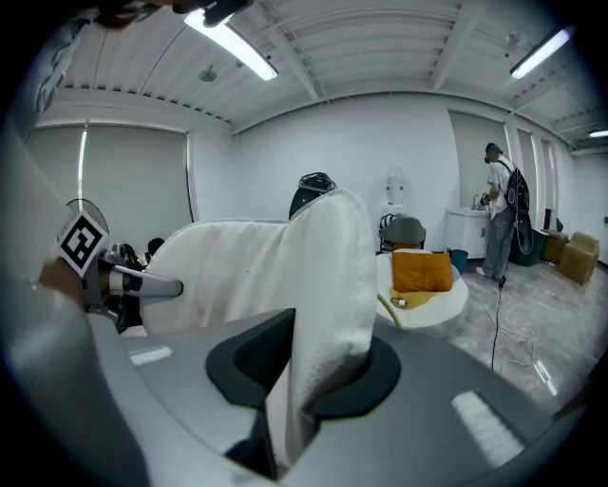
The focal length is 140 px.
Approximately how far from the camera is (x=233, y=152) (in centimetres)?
266.0

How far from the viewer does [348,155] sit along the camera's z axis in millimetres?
2022

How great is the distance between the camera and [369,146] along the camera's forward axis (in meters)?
1.859

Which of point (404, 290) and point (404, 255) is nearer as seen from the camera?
point (404, 290)

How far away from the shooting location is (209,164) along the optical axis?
2230 millimetres

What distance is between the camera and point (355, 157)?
1.987 meters

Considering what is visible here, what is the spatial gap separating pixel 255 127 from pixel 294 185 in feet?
5.191

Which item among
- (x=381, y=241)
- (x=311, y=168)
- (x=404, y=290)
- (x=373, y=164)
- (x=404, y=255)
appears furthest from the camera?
(x=311, y=168)

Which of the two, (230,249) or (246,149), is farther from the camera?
(246,149)

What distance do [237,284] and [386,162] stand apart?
8.143 ft

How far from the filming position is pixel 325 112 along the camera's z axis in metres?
1.923

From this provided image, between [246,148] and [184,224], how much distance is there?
1962 millimetres

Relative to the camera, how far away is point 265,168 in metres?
2.605

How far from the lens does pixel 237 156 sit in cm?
274.9

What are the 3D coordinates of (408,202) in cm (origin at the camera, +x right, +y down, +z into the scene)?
(160.4, -59.4, 186.9)

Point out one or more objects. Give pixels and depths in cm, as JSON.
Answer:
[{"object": "cushion", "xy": [257, 258], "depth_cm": 18.1}]

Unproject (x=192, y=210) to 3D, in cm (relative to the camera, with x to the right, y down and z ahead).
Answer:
(-203.5, -55.4, 221.5)

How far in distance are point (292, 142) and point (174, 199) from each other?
7.579ft
